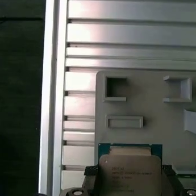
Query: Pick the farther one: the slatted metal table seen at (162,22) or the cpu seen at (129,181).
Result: The slatted metal table.
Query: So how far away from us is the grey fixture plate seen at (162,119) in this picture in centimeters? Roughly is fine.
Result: Approx. 35 centimeters.
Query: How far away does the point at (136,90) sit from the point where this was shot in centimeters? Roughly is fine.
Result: Approx. 36 centimeters.
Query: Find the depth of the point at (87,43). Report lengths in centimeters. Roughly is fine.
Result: Approx. 37 centimeters.
